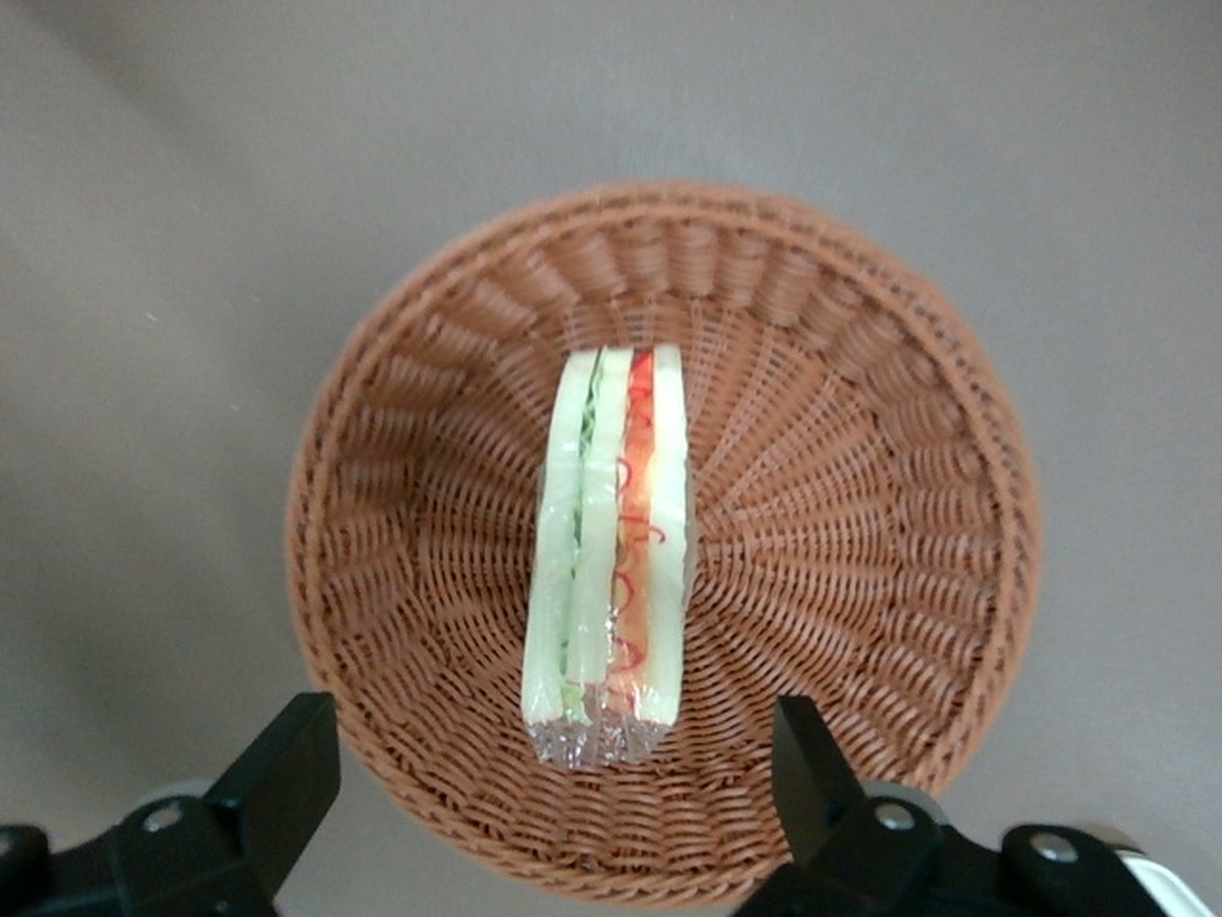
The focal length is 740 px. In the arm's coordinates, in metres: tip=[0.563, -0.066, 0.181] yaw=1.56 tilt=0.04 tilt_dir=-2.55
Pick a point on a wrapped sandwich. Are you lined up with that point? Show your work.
Wrapped sandwich: at (611, 554)
Where the gripper would land: (580, 612)
Error right in the image: about 0.010 m
Error up in the image: about 0.014 m
Image right, in the arm's axes = (cos(yaw), sin(yaw)) = (cos(1.56), sin(1.56)) = (0.011, 1.000)
Image up, in the arm's axes = (-sin(yaw), cos(yaw)) = (-1.000, 0.011)
Move = error right * image right + error up * image up = 0.010 * (0.011, 1.000) + 0.014 * (-1.000, 0.011) = (-0.014, 0.010) m
Target = tip + move = (0.563, -0.066) + (-0.014, 0.010) = (0.549, -0.056) m
Distance to move = sqrt((-0.014)^2 + 0.010^2) = 0.017 m
Lined up (within 0.02 m)? 0.017 < 0.02, so yes
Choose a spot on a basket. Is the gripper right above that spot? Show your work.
Basket: at (841, 518)
Where the gripper would land: (580, 612)
Error right in the image: about 0.106 m
Error up in the image: about 0.008 m
Image right, in the arm's axes = (cos(yaw), sin(yaw)) = (cos(1.56), sin(1.56)) = (0.011, 1.000)
Image up, in the arm's axes = (-sin(yaw), cos(yaw)) = (-1.000, 0.011)
Move = error right * image right + error up * image up = 0.106 * (0.011, 1.000) + 0.008 * (-1.000, 0.011) = (-0.007, 0.106) m
Target = tip + move = (0.563, -0.066) + (-0.007, 0.106) = (0.556, 0.040) m
Distance to move = sqrt((-0.007)^2 + 0.106^2) = 0.106 m
Lined up (within 0.02 m)? 0.106 >= 0.02, so no
